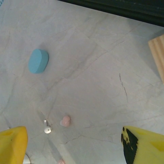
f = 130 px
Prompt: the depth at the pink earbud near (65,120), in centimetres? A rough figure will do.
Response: 27cm.

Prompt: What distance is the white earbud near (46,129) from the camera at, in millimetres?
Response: 306mm.

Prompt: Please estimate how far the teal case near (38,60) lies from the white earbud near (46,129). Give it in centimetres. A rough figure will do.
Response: 16cm.

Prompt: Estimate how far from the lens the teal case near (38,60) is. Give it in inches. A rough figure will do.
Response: 12in.

